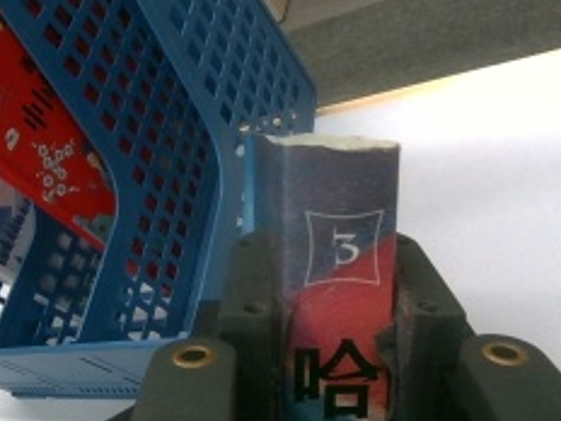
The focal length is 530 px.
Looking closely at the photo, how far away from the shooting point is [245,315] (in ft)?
0.254

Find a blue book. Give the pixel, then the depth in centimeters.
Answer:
(339,245), 8.1 centimeters

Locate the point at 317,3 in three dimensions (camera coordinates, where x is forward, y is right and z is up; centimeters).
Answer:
(170.2, 11.8, 65.5)

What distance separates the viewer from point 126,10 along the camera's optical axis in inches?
14.77

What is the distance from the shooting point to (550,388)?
0.214 feet

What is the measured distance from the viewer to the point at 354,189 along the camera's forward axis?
0.263 feet

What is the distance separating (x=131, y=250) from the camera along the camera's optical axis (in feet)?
1.108

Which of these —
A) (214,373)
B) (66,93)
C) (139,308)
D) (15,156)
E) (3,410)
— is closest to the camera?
(214,373)

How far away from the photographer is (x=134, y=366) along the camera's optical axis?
29.0cm

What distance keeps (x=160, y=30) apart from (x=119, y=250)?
13.5cm

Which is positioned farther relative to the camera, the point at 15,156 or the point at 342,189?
the point at 15,156

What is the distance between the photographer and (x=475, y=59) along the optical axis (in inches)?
49.95

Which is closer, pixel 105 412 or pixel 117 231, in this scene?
pixel 117 231

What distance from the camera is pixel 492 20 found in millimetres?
1314

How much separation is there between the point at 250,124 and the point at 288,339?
0.848 ft

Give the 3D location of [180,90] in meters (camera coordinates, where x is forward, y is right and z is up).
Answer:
(0.412, -0.078, 0.093)

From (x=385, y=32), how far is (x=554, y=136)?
124.3cm

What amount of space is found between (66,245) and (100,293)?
10.3cm
